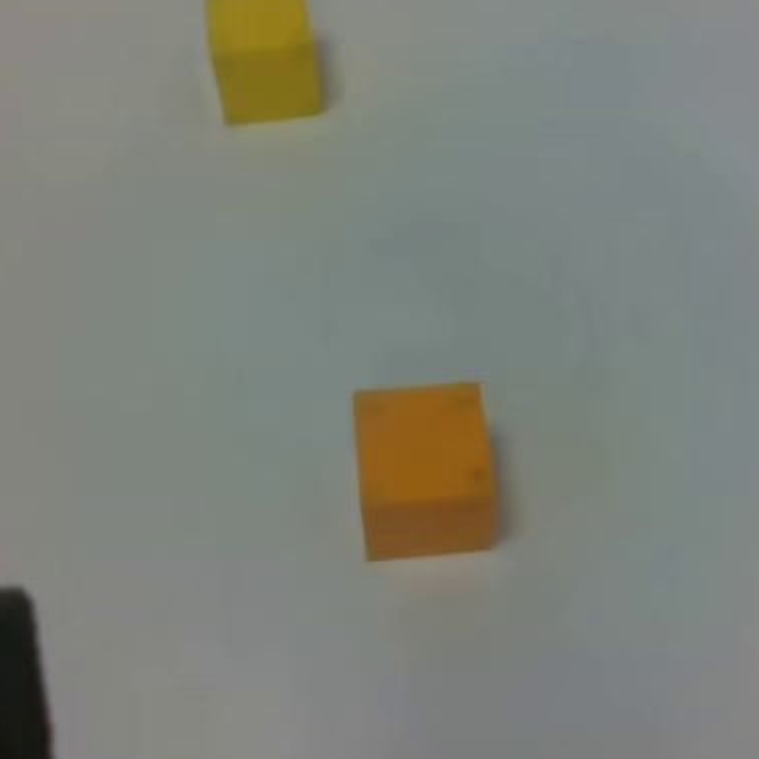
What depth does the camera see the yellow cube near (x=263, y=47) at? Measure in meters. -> 0.468
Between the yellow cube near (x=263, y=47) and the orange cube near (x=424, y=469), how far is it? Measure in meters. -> 0.194
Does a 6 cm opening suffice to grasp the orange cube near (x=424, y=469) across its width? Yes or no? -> Yes.
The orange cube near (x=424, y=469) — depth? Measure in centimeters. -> 35.9
